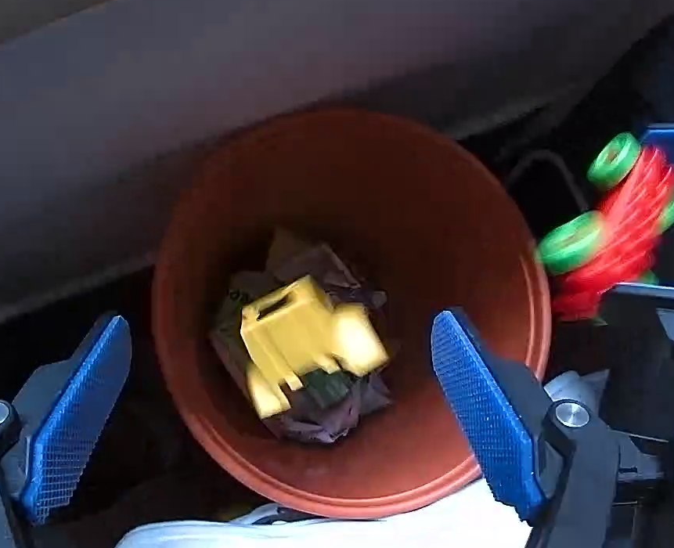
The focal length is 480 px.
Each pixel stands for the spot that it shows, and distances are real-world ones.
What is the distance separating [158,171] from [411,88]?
6.74 inches

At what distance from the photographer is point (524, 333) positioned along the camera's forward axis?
0.975 feet

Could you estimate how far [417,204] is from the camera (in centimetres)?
36.0

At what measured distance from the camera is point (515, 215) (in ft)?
0.96

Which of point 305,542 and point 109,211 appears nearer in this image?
point 305,542

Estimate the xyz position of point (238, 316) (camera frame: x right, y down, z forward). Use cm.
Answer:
(-7.9, 3.5, 38.5)

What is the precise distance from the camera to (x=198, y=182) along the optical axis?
0.25 metres

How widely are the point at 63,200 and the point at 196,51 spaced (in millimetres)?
126

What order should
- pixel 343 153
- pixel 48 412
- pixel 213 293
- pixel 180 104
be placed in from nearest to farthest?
pixel 48 412 < pixel 180 104 < pixel 343 153 < pixel 213 293

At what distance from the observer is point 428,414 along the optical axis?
367mm

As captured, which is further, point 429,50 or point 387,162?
point 387,162

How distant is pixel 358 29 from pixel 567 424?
185 mm

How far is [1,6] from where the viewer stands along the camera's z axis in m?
0.08

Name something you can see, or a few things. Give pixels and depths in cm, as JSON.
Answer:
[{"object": "orange bin", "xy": [461, 205], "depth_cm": 32.7}]

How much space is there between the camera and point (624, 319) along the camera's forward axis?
123mm

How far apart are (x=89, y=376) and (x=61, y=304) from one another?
0.35m

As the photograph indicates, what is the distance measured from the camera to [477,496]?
0.25m

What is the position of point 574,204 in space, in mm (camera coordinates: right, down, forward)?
(158, -40, 289)
